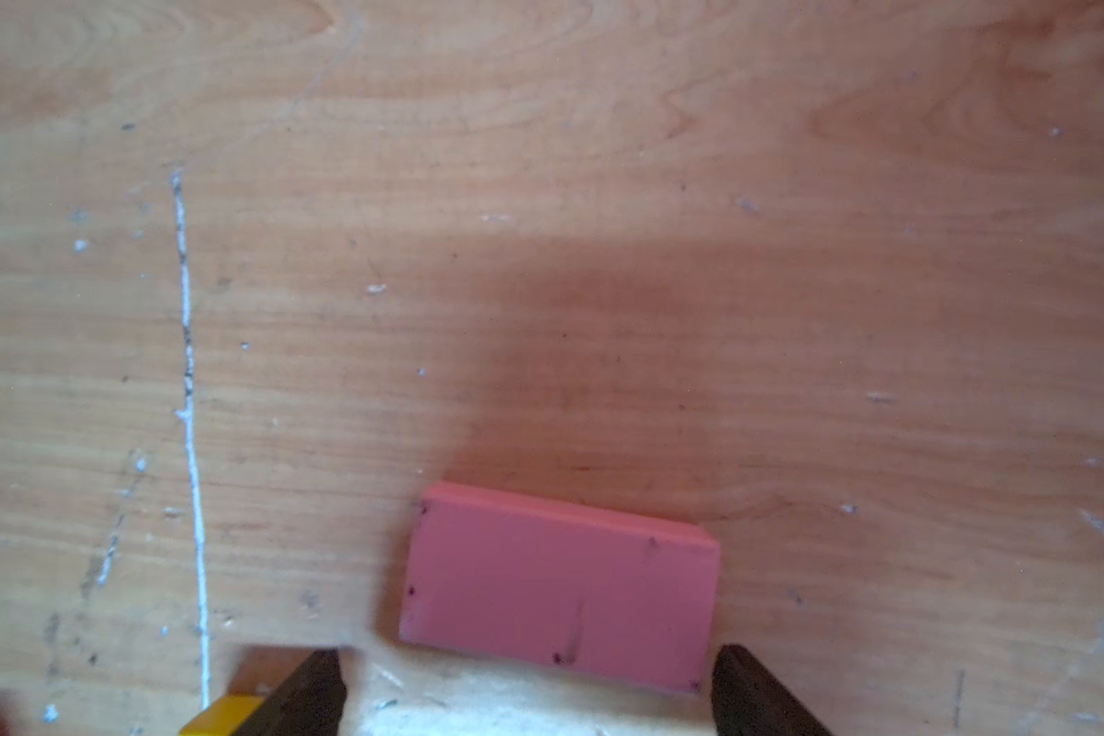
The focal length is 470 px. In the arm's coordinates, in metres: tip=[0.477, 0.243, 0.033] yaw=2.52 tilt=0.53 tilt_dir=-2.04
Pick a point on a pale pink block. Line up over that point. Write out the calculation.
Pale pink block: pixel (541, 581)
Where the gripper would land: (534, 676)
Error right in the image ≈ 0.002 m
Error up in the image ≈ 0.018 m
Image right, in the arm's axes = (cos(yaw), sin(yaw)) = (cos(2.52), sin(2.52)) = (-0.813, 0.582)
Image up, in the arm's axes = (-sin(yaw), cos(yaw)) = (-0.582, -0.813)
Move = error right · image right + error up · image up = 0.002 · (-0.813, 0.582) + 0.018 · (-0.582, -0.813) = (-0.012, -0.013) m
New position = tip + move = (0.477, 0.243) + (-0.012, -0.013) = (0.465, 0.230) m
Length of the move = √((-0.012)² + (-0.013)²) = 0.018 m
Lined up before moving (within 0.02 m)? 0.018 < 0.02, so yes
